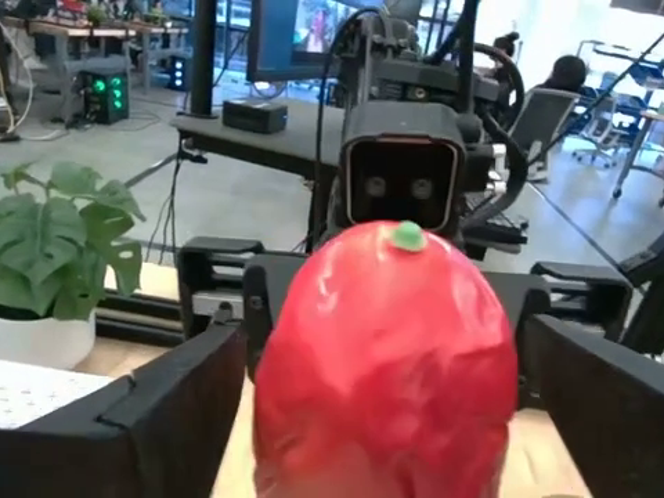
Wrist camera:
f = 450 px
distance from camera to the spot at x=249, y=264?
Roughly 17.0 cm.
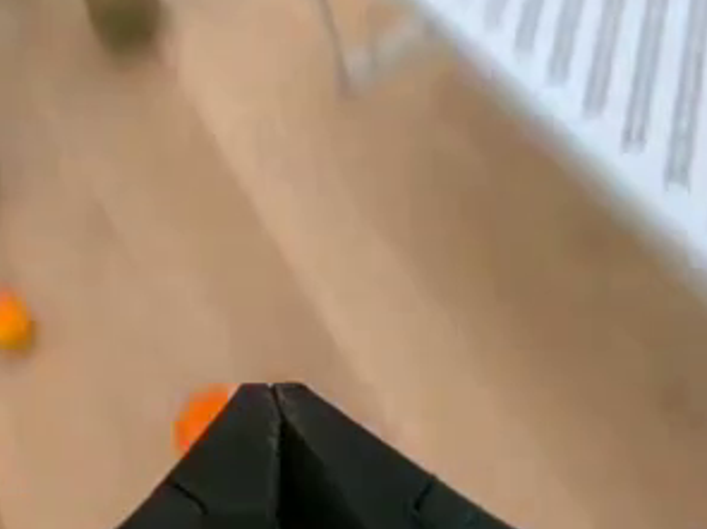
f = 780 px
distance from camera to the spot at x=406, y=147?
Roughly 41.9 cm.
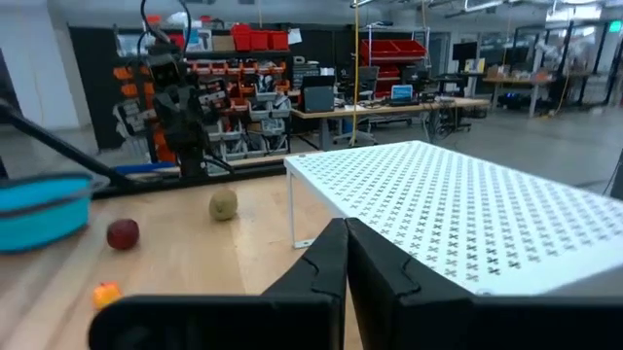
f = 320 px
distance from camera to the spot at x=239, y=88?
Roughly 232.2 cm.
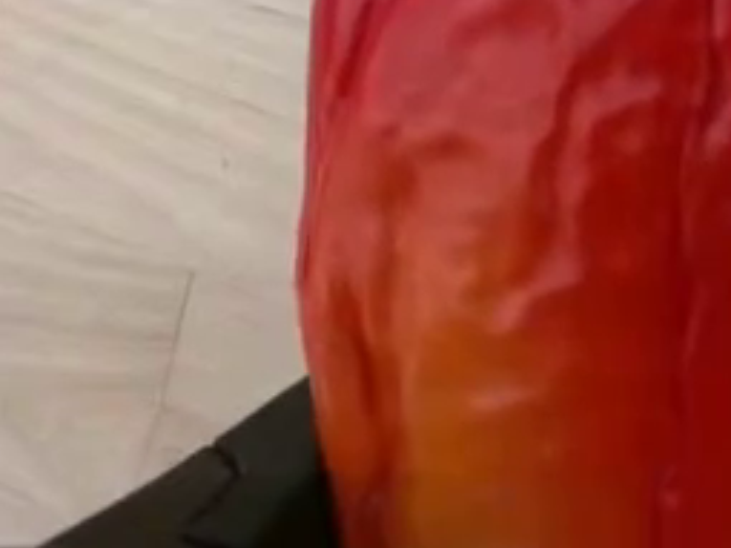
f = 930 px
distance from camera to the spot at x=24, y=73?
Roughly 15.5 cm.
